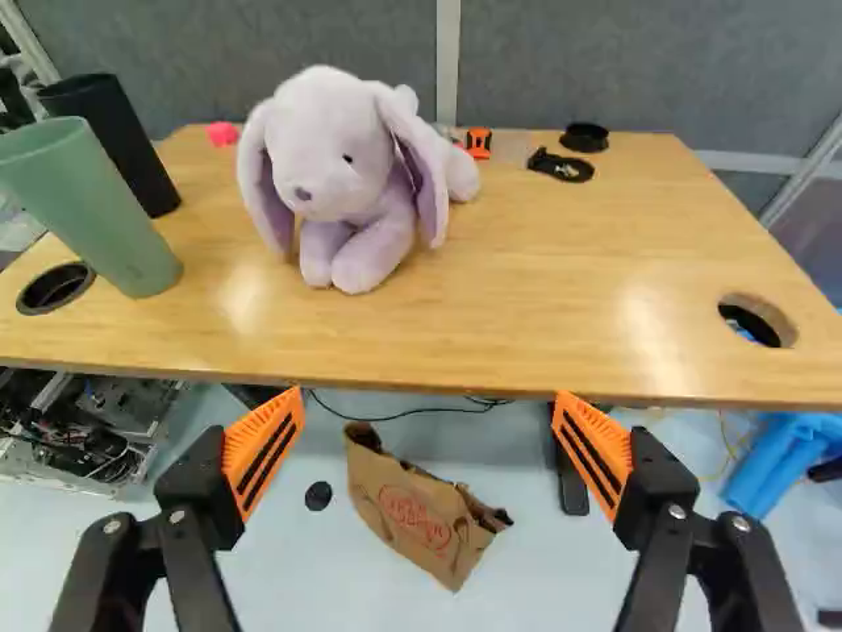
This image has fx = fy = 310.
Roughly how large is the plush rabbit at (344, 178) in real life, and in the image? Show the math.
Real size ≈ 20.0 cm
Edge pixels: (269, 244), (416, 116)
Size in pixels = √((416 − 269)² + (244 − 116)²) = 195 px
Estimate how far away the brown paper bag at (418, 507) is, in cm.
60.9
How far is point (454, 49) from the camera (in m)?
0.587
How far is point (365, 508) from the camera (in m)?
0.755
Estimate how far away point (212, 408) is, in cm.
101.8
